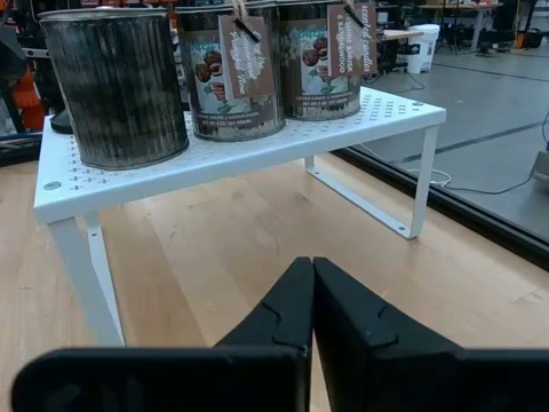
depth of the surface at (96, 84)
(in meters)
0.232 meters
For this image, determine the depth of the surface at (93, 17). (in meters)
0.215 meters
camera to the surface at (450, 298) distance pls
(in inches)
12.2 inches
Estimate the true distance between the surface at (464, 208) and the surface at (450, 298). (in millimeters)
133 millimeters
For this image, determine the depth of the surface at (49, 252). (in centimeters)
37.1 centimeters
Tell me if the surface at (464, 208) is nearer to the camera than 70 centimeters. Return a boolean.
true
